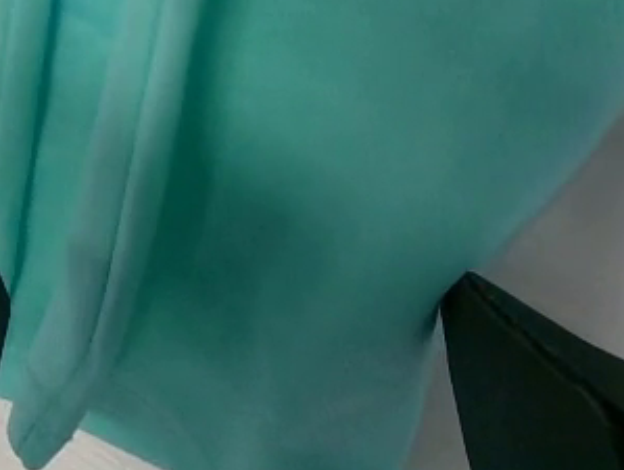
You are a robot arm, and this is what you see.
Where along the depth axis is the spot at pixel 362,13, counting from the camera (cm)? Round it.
14 centimetres.
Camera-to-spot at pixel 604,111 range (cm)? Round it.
14 centimetres.
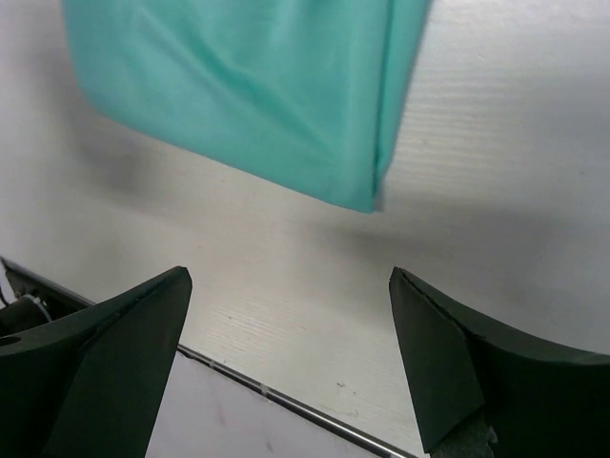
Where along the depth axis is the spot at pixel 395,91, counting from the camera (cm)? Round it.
18 centimetres.
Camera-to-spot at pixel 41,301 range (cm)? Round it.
51 centimetres.
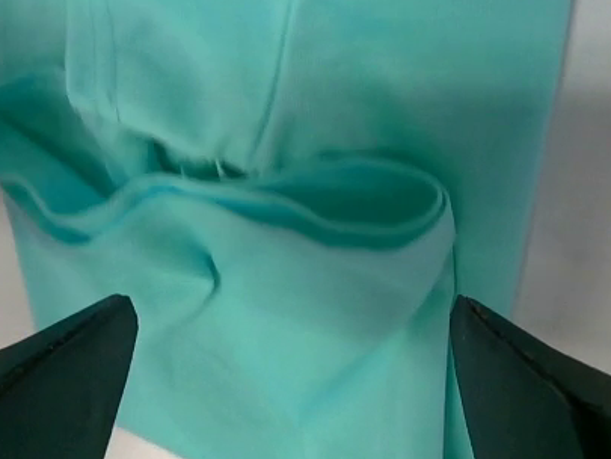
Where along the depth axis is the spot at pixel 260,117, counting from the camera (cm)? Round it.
22 centimetres.
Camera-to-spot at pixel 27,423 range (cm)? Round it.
9 centimetres.
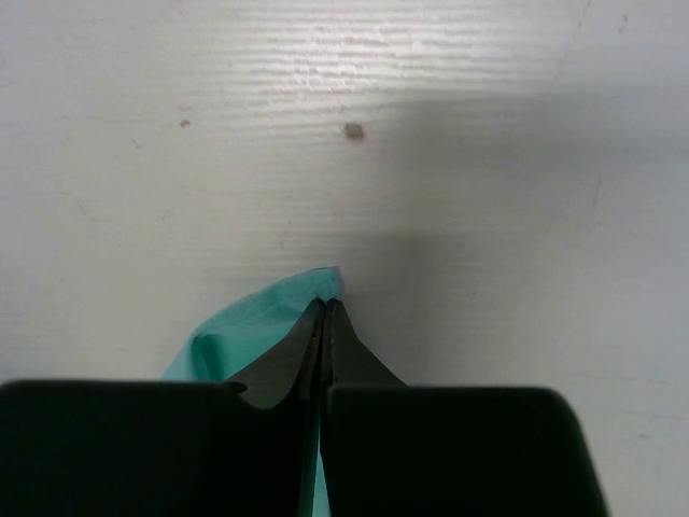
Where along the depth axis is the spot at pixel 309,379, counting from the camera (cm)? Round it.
8 centimetres.
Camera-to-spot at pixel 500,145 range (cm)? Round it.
13 centimetres.
